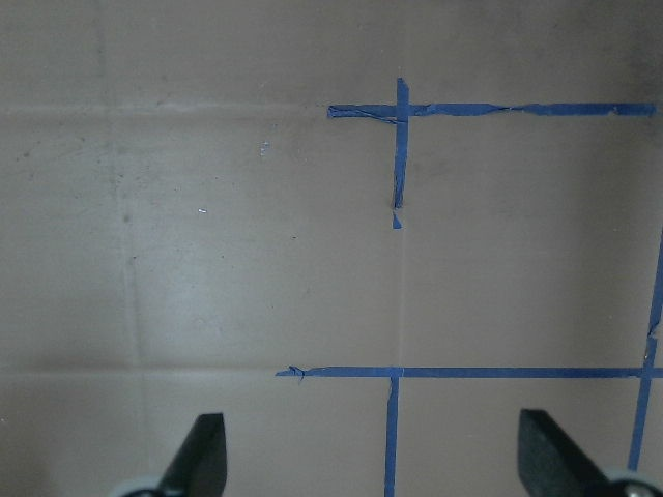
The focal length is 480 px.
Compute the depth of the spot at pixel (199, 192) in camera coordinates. 0.428m, roughly.
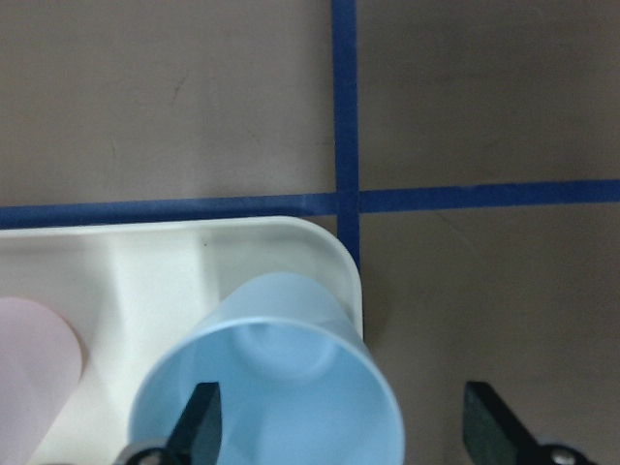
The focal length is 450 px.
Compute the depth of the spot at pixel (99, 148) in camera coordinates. 0.192m, roughly.
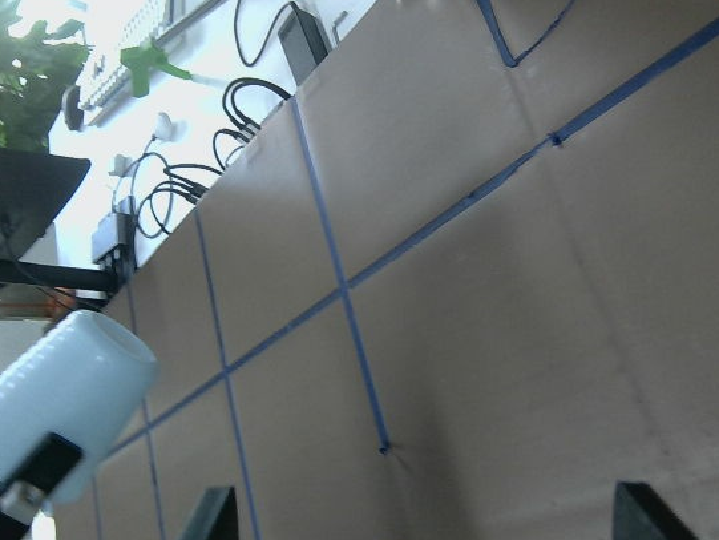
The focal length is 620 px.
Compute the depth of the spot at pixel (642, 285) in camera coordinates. 0.391m, roughly.
